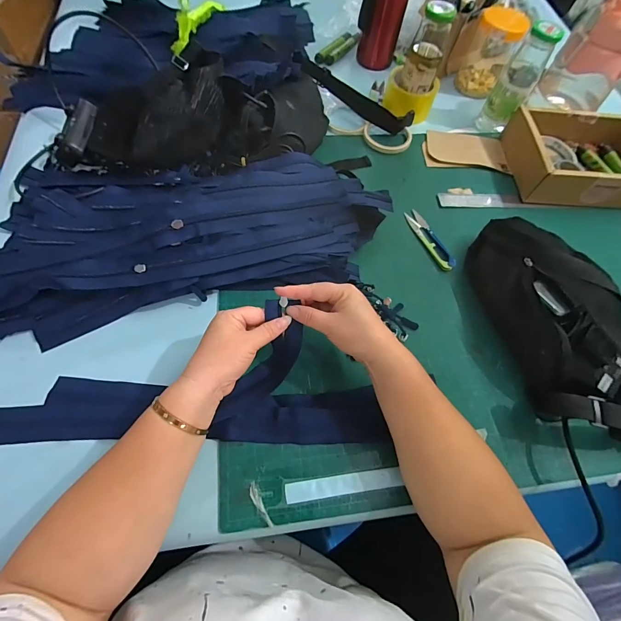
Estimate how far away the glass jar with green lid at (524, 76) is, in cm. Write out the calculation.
Edges: (552, 23), (485, 131)
Real span ≈ 22.6 cm
Span in the image = √((552 - 485)² + (131 - 23)²) = 127 px
Focal length ≈ 330 px
Depth = focal length · real span / span in the image = 330 · 22.6 / 127 = 58.7 cm
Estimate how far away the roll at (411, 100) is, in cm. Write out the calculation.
Edges: (385, 83), (432, 104)
Real span ≈ 10.0 cm
Span in the image = √((432 - 385)² + (104 - 83)²) = 51 px
Depth = focal length · real span / span in the image = 330 · 10.0 / 51 = 64.7 cm
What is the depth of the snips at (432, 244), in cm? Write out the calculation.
Edges: (406, 212), (449, 271)
Real span ≈ 11.4 cm
Span in the image = √((449 - 406)² + (271 - 212)²) = 73 px
Depth = focal length · real span / span in the image = 330 · 11.4 / 73 = 51.5 cm
